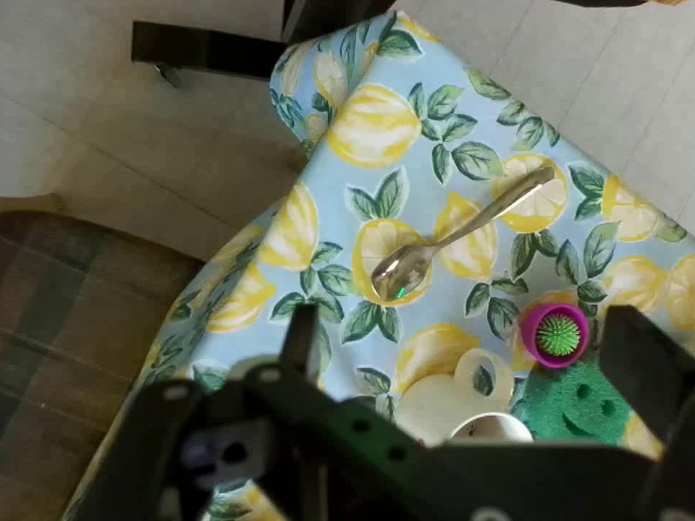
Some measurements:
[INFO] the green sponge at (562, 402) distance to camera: 47.5 centimeters
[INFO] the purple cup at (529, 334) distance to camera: 47.6 centimeters
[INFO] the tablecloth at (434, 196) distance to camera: 46.9 centimeters
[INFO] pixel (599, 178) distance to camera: 50.4 centimeters
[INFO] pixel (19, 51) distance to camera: 103.9 centimeters
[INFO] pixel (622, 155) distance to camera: 137.6 centimeters
